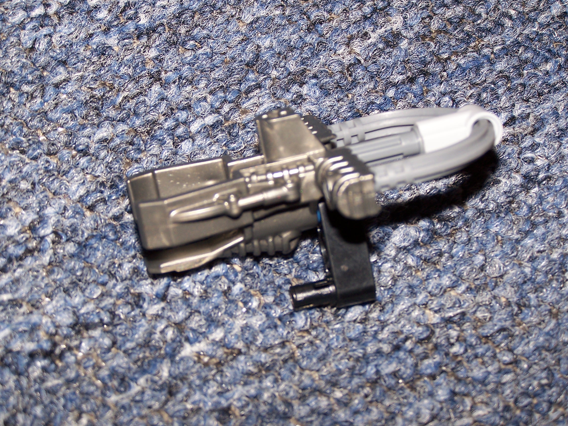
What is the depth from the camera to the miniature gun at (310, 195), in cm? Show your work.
Edges: (128, 180), (457, 171)
Physical size across the view ≈ 6.4 cm
Size in the image = √((457 − 128)² + (180 − 171)²) = 329 px
Focal length ≈ 1350 px
Depth = focal length × physical size ÷ size in the image = 1350 × 6.4 ÷ 329 = 26.3 cm
